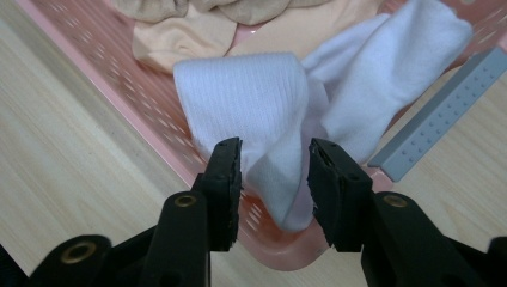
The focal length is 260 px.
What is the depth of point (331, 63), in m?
0.157
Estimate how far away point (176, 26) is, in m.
0.203
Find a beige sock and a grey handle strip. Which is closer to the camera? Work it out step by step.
Beige sock: pixel (196, 36), depth: about 20.1 cm
Grey handle strip: pixel (472, 80), depth: about 11.5 cm
Depths: 11.5 < 20.1
Closer to the camera: grey handle strip
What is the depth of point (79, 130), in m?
0.207
